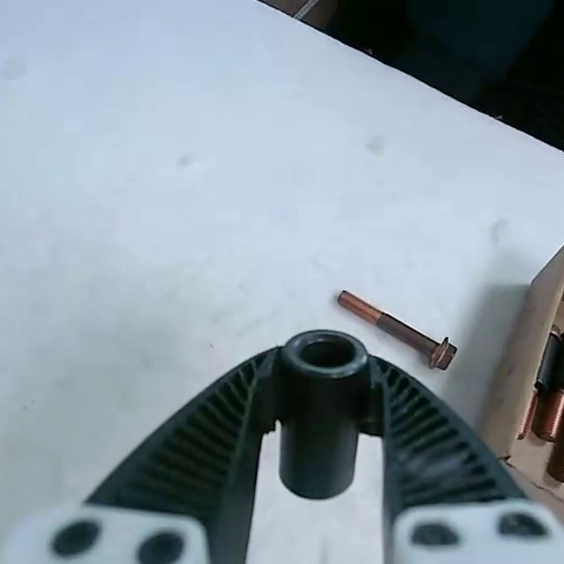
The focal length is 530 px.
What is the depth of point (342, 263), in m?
0.336
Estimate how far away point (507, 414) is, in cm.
25.5
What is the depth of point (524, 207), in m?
0.398
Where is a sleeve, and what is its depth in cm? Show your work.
Location: (322, 447)
Endpoints: (323, 330), (332, 496)
Span in the image = √((332 - 323)² + (496 - 330)²) = 166 px
Actual span ≈ 4.2 cm
Depth = focal length · actual span / span in the image = 530 · 4.2 / 166 = 13.4 cm
